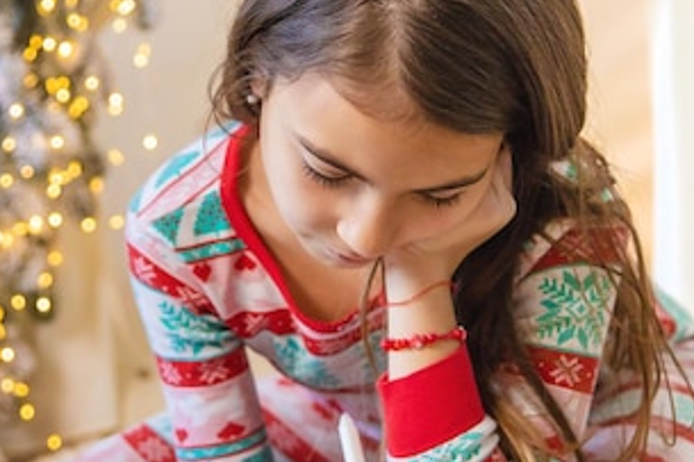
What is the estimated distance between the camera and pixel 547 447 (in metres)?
1.17

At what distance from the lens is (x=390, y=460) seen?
1.16 m

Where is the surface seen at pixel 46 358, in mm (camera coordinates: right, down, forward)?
(-421, 179, 2563)

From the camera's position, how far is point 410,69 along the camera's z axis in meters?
0.99

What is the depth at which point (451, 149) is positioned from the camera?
3.32 feet

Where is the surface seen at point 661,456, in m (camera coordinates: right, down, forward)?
(0.23, 0.16, 1.34)

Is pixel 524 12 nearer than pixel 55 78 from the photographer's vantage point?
Yes

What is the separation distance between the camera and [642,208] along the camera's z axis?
2965 mm

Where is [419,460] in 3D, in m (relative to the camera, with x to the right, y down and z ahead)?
(0.05, 0.14, 1.14)

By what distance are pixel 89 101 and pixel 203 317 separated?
1297 millimetres

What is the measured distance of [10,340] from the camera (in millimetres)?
2480

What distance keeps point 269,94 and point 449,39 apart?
122mm

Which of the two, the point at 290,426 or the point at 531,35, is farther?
the point at 290,426

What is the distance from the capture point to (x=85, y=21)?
248cm

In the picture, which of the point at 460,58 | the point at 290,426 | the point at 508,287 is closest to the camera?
the point at 460,58

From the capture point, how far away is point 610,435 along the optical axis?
1333 millimetres

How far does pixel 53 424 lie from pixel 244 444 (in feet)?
4.43

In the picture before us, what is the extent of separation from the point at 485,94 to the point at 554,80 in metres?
0.05

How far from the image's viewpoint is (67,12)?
247cm

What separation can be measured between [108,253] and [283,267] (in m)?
1.57

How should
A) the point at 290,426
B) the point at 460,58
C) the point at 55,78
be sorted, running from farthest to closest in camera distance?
the point at 55,78, the point at 290,426, the point at 460,58

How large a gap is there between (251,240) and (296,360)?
120 millimetres
